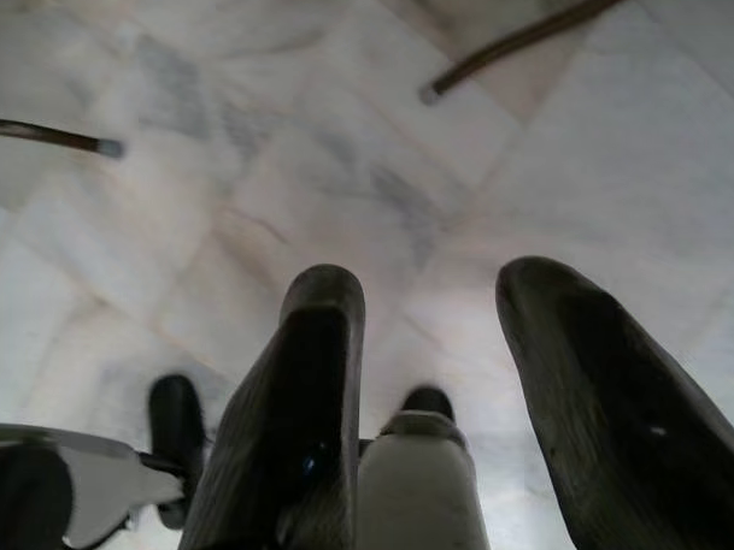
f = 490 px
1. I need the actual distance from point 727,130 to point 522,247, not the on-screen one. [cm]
30.7 cm
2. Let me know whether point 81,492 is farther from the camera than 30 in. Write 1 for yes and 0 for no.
0
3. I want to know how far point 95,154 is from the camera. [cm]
72.0 cm
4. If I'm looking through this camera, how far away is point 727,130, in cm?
63.6 cm
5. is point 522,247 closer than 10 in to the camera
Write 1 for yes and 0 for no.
0
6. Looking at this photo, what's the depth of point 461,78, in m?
0.668 m
